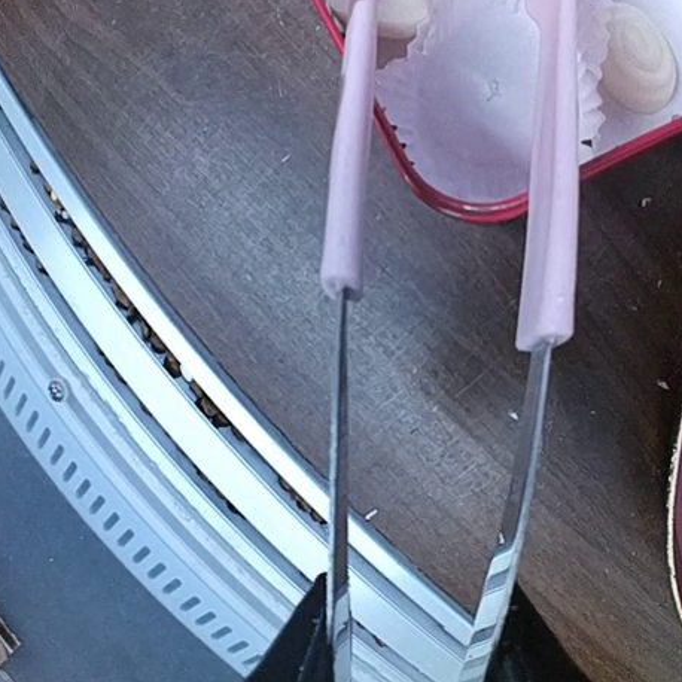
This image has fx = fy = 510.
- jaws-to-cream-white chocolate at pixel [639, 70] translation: 69 mm to the right, 106 mm up and 88 mm forward
